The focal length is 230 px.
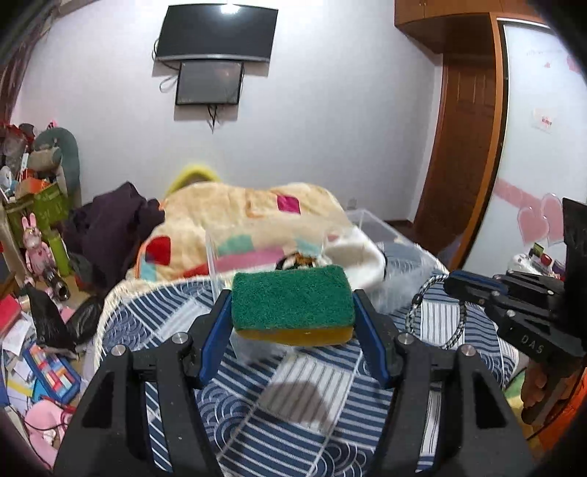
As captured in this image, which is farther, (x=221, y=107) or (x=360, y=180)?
(x=360, y=180)

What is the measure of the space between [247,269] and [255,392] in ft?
0.621

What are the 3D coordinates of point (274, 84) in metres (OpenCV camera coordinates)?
(-0.128, -1.023, 1.252)

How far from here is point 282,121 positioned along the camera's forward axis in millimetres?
1403

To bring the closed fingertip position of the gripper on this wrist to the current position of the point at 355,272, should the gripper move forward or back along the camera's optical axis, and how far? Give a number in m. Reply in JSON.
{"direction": "forward", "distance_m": 0.091}

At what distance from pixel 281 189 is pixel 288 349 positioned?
0.709 meters

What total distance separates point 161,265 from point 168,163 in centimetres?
104.5

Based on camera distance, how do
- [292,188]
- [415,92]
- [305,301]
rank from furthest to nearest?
[415,92] → [292,188] → [305,301]

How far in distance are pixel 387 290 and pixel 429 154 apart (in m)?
2.368

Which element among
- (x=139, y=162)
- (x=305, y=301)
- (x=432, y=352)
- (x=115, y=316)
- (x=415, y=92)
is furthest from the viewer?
(x=415, y=92)

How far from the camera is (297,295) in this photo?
108mm

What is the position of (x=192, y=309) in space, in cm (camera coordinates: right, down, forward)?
(-13.1, 9.3, 26.0)

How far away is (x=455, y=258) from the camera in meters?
1.200

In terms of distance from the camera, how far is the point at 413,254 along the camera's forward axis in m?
0.275

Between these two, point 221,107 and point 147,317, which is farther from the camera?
point 221,107

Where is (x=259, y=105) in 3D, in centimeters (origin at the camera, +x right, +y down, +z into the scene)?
(-22.8, -87.2, 129.3)

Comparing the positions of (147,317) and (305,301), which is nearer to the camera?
(305,301)

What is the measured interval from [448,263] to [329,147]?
136.1 centimetres

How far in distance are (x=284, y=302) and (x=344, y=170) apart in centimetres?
181.3

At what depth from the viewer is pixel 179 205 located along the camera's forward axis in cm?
68.7

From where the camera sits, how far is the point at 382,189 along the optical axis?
2.008m

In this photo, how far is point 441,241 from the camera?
6.282 ft

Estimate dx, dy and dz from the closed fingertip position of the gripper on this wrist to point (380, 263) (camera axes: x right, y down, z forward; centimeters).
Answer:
(8.6, -0.9, 8.0)

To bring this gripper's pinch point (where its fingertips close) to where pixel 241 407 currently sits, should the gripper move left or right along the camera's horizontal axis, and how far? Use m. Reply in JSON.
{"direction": "left", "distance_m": 0.049}

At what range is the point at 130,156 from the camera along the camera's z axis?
111.6 cm

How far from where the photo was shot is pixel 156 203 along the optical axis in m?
0.723

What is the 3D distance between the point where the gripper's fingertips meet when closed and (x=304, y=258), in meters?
0.176
